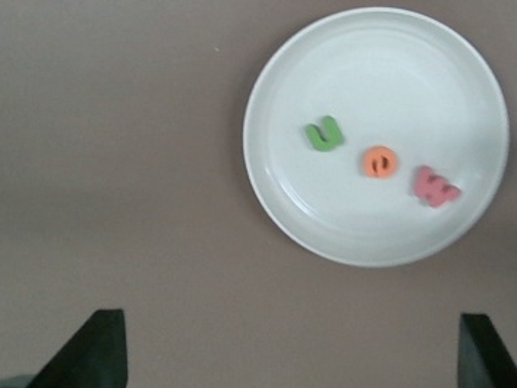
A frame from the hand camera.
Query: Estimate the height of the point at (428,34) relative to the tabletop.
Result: Relative to the tabletop, the height of the point at (428,34) is 1.7 cm.
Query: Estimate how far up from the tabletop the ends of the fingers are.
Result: The tool tip's height over the tabletop is 29.0 cm.
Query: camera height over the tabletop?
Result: The camera is 44.2 cm above the tabletop.
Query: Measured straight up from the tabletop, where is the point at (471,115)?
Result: The point at (471,115) is 1.6 cm above the tabletop.
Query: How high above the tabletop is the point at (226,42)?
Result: Measured up from the tabletop, the point at (226,42) is at 0.0 cm.
